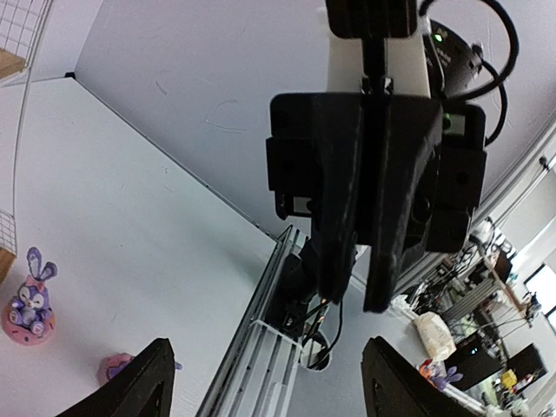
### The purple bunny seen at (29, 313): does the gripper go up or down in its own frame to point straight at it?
down

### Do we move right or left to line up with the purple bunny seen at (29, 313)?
left

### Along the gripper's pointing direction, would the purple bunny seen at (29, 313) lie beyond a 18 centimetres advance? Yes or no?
no

